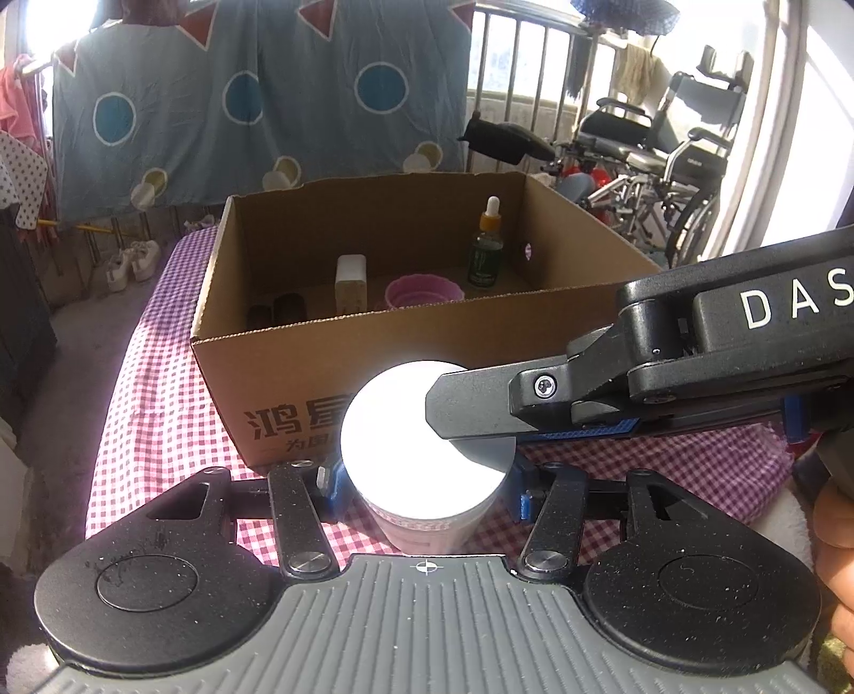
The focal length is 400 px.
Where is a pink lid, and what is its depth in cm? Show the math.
Pixel: (421, 291)
Edges: (385, 293), (458, 285)
Size in pixels = √((458 - 385)² + (293 - 285)²) = 73 px
Physical size ≈ 6.5 cm
Depth = focal length × physical size / size in pixels = 400 × 6.5 / 73 = 35.6 cm
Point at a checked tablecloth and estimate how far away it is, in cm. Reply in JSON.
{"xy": [159, 417], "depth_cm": 24.7}
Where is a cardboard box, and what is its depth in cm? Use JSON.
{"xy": [480, 341], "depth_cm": 21.1}
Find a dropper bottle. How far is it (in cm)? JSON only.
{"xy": [484, 250], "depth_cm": 36.8}
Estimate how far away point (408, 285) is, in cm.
35.4
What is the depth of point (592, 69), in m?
1.348
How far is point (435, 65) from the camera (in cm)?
121.7
